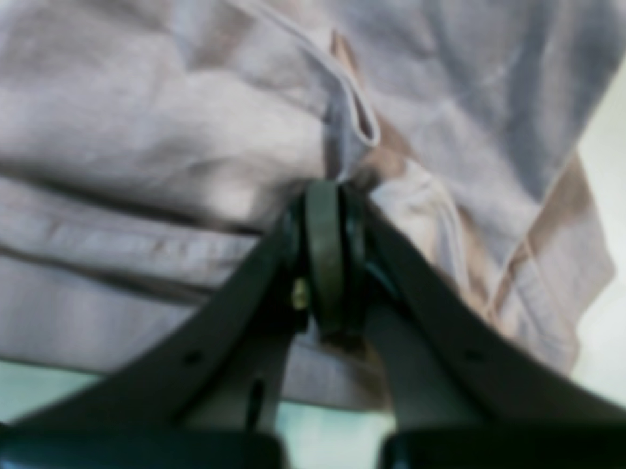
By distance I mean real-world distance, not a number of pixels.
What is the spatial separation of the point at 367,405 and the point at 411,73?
0.345 ft

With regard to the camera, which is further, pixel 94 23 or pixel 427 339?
pixel 94 23

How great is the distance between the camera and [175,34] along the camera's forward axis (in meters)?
0.114

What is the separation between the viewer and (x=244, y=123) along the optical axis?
0.373 feet

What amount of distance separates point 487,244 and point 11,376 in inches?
6.70

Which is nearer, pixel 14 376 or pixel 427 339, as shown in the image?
pixel 427 339

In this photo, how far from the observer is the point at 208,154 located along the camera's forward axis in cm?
11.4

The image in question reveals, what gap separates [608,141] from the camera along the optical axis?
0.108 metres

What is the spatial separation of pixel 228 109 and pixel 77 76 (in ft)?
0.164

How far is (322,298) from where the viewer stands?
0.307 ft

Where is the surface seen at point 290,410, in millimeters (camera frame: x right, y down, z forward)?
(-7, 57, 117)

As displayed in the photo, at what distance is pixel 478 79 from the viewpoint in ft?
0.341

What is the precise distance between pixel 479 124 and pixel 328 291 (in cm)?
6.8

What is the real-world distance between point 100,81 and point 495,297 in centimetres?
14.2

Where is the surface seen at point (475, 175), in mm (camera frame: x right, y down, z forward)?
(50, -18, 105)

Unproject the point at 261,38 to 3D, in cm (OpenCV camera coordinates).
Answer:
(-1.5, -6.0, 11.1)

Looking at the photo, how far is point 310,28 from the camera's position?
110 millimetres

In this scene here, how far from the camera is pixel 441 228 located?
106mm

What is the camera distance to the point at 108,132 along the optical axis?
11.6cm

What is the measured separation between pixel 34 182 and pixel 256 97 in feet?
0.256
